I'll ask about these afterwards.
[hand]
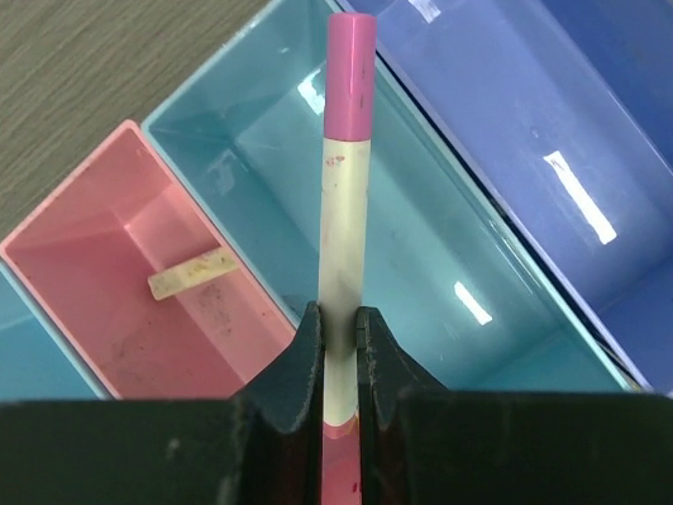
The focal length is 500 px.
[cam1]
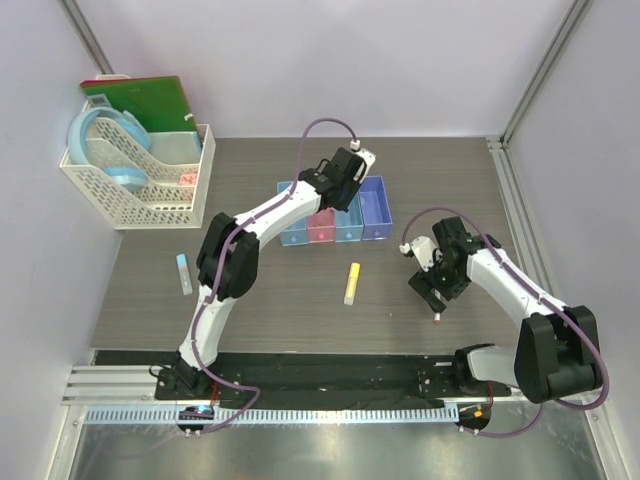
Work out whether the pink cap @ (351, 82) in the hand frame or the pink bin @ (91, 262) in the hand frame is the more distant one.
The pink bin
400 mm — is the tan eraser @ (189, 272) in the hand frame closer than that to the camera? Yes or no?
Yes
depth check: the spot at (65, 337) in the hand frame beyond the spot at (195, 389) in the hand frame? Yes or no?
No
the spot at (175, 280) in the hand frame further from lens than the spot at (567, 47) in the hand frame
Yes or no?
Yes
